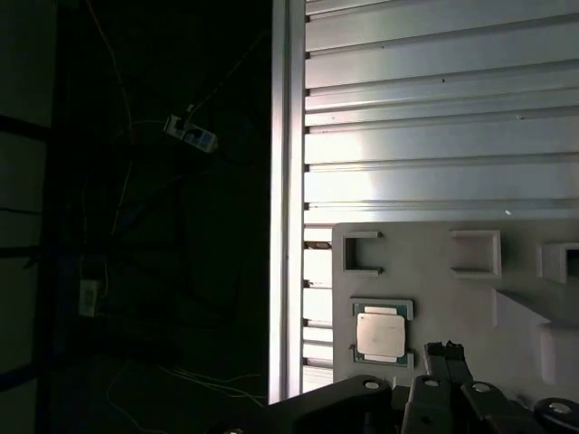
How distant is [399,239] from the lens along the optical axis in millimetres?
329

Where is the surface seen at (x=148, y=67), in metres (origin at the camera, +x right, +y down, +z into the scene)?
(-0.580, -0.654, 1.485)

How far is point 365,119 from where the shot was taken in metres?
0.348

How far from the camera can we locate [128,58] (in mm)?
1529

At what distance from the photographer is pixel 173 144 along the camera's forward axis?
143.1cm

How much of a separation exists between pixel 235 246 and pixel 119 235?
0.557 meters

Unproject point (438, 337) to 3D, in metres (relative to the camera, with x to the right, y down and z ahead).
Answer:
(0.133, 0.101, 0.315)

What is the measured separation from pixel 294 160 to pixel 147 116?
131.5 centimetres

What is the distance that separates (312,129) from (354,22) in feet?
0.368

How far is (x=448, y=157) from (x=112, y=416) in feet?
5.545

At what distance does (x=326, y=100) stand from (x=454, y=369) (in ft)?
0.966

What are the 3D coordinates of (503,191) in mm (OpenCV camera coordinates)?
(187, -28, 307)

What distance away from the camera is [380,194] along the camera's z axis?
34.3 cm

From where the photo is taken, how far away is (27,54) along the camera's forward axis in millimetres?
1417

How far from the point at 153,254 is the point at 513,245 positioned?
53.45 inches

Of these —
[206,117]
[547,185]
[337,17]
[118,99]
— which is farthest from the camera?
[118,99]

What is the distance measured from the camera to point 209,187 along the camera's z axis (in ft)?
4.463

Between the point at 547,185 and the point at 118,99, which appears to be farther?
the point at 118,99

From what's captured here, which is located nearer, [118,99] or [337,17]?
[337,17]

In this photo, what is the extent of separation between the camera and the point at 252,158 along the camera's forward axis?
129.8cm

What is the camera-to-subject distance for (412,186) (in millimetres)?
334

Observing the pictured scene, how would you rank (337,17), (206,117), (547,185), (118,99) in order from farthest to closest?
(118,99) > (206,117) > (337,17) > (547,185)

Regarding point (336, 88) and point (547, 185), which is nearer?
point (547, 185)
